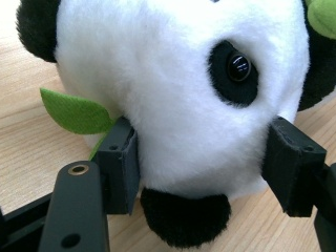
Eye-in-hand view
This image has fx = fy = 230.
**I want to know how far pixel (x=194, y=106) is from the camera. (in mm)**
Roughly 89 millimetres.

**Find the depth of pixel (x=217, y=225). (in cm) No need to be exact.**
10 centimetres or so.

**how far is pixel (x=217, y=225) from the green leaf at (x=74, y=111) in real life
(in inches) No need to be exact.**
~3 inches

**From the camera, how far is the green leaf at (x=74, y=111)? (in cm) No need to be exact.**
The depth is 11 centimetres.

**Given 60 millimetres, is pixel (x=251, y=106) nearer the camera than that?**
No.

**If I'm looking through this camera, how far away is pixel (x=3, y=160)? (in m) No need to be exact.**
Looks like 0.13 metres.

